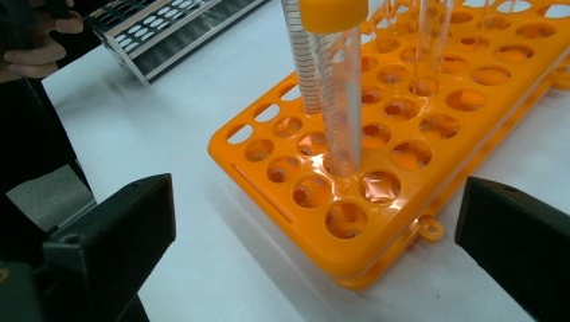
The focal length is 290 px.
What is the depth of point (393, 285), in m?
0.149
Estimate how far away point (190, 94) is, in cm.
32.4
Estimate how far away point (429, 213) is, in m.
0.152
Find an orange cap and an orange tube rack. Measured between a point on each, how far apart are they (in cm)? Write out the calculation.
Orange cap: at (330, 16), depth ≈ 8.4 cm
Orange tube rack: at (352, 219), depth ≈ 13.1 cm
Gap across the image ≈ 7.0 cm
Depth gap = 13.1 − 8.4 = 4.7 cm
Straight-line distance = √(gap across the image² + depth gap²) = √(7.0² + 4.7²) = 8.4 cm
